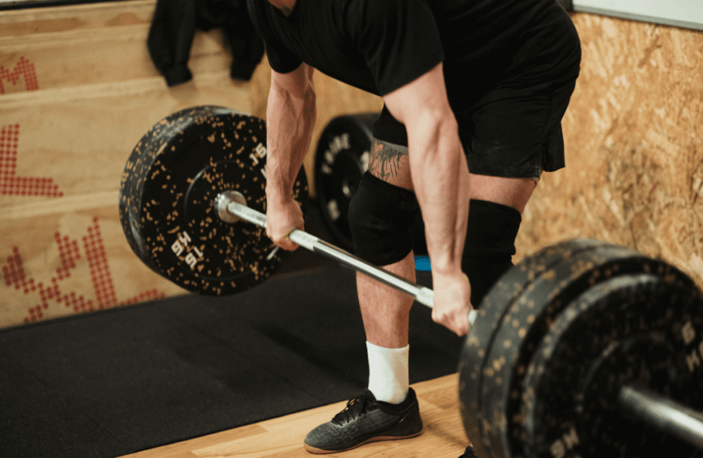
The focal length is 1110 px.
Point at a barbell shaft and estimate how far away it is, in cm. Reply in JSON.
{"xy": [345, 258], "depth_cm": 233.0}
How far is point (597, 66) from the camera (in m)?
3.172
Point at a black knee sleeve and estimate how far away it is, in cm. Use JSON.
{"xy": [488, 245], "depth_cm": 232.6}
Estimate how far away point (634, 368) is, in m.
1.893
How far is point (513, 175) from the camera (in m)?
2.338
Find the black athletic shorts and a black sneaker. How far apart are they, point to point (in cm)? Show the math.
Black athletic shorts: pixel (505, 131), depth ≈ 233.0 cm
Black sneaker: pixel (367, 423), depth ≈ 261.9 cm
Offset in the image plane ≈ 72.5 cm
Depth offset = 261.9 − 233.0 = 28.9 cm
Straight-line distance = √(offset in the image plane² + depth offset²) = √(72.5² + 28.9²) = 78.0 cm
